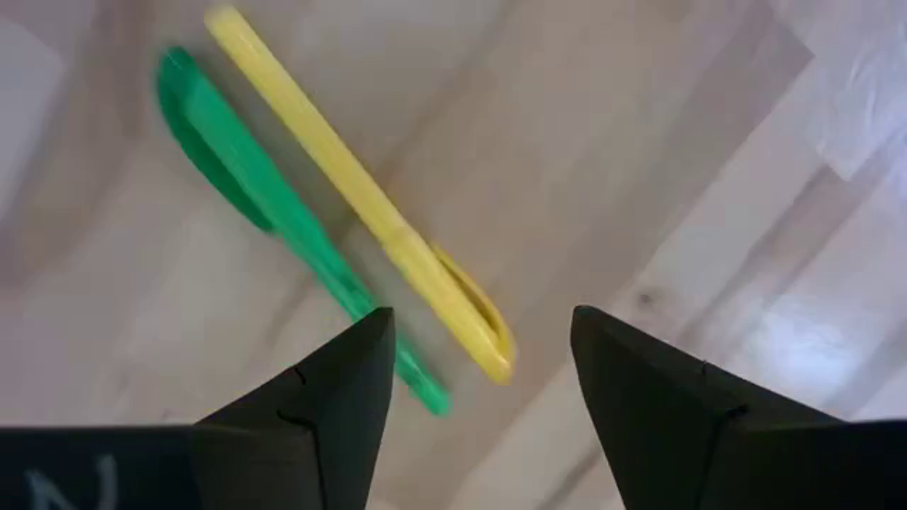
The end effector points straight at the yellow marker seen at (355, 199) after shifting 42mm left and 20mm up.
In gripper coordinates, the offset from the fingertips to the green marker seen at (277, 206) is 67mm left, 18mm up and 50mm forward.
Ignoring sideways offset, the yellow marker seen at (355, 199) is ahead of the fingertips along the gripper's axis by 52mm.
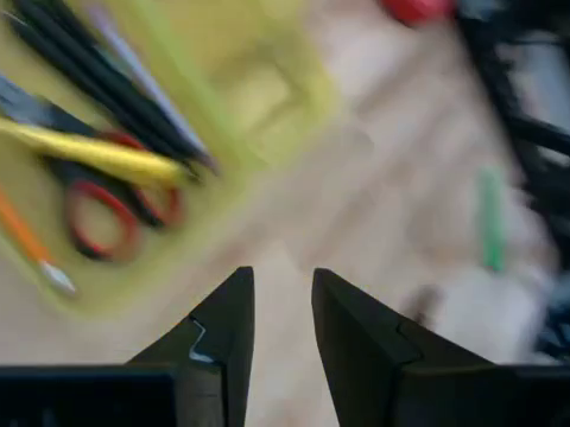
The end effector points straight at the yellow marker after shifting 119mm left and 27mm up.
Ignoring sideways offset, the yellow marker is ahead of the fingertips along the gripper's axis by 108mm.
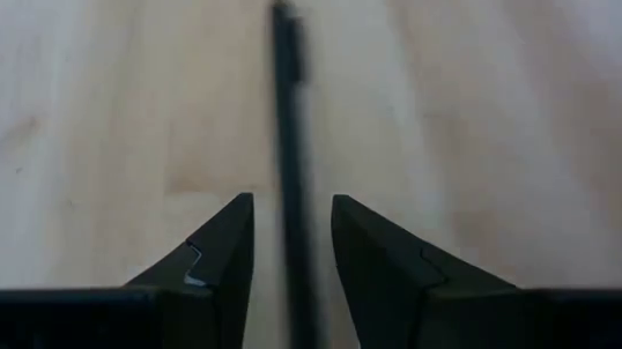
Ignoring sideways offset, the pen seen at (289, 83) is ahead of the fingertips along the gripper's axis by 59mm.
